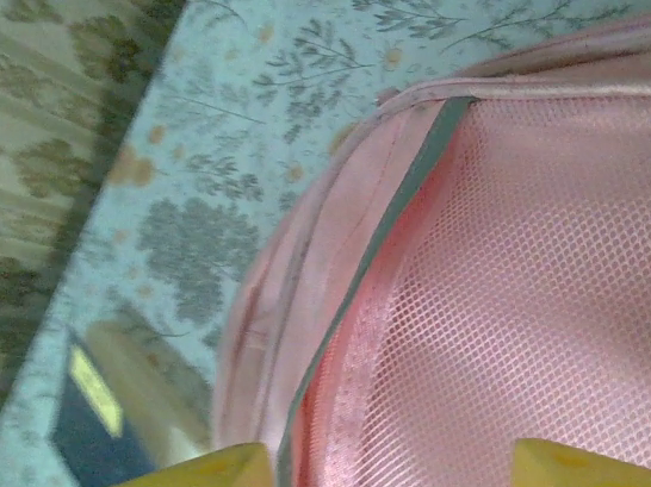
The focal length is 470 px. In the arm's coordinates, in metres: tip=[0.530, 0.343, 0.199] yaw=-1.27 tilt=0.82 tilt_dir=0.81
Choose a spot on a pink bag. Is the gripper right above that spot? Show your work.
Pink bag: pixel (520, 256)
Going straight down, the gripper lands at: (484, 439)
Offset right in the picture ~ 0.016 m
Offset up in the picture ~ 0.060 m
Picture right, in the arm's axes = (cos(yaw), sin(yaw)) = (cos(-1.27), sin(-1.27)) = (0.296, -0.955)
Picture up, in the arm's axes = (-sin(yaw), cos(yaw)) = (0.955, 0.296)
Move = offset right * picture right + offset up * picture up = 0.016 * (0.296, -0.955) + 0.060 * (0.955, 0.296) = (0.062, 0.002) m
New position = tip + move = (0.530, 0.343) + (0.062, 0.002) = (0.592, 0.345) m
Length of the move = sqrt(0.062**2 + 0.002**2) = 0.062 m
Lined up (within 0.02 m)? 0.062 >= 0.02, so no
